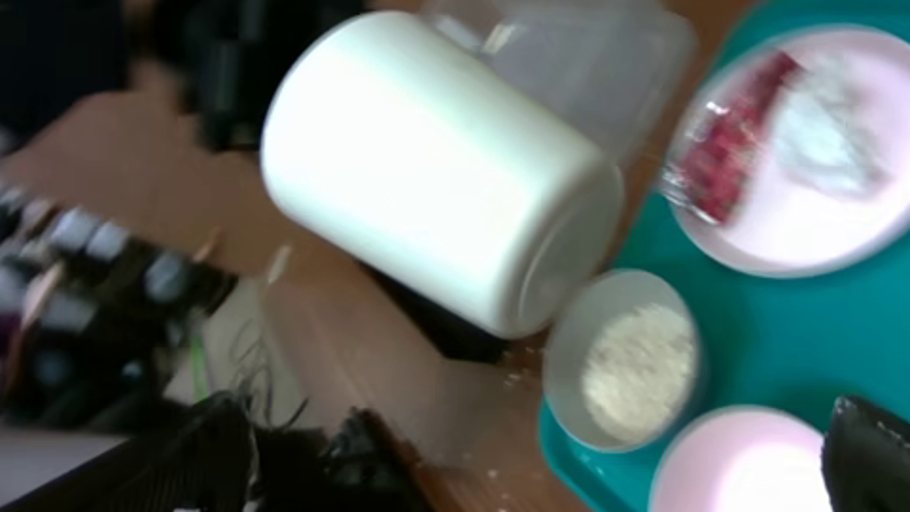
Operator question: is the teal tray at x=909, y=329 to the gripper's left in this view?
No
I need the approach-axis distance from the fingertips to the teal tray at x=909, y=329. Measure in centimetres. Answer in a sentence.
The remaining forward travel before the fingers are even with the teal tray at x=909, y=329 is 20.8 cm.
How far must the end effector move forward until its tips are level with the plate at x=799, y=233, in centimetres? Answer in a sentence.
The gripper's remaining advance to be level with the plate at x=799, y=233 is 28.6 cm.
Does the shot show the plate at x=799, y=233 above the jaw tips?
Yes.
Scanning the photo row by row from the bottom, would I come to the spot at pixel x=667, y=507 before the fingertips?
Yes.
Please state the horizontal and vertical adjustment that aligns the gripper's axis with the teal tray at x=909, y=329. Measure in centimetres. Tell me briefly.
Go 20.6 cm right and 13.4 cm down.
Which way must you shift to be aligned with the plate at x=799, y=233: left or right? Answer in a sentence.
Aligning the TCP with the plate at x=799, y=233 requires a shift to the right.
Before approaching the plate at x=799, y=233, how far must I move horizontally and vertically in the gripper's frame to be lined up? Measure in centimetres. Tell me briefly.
Go 17.1 cm right and 11.5 cm down.
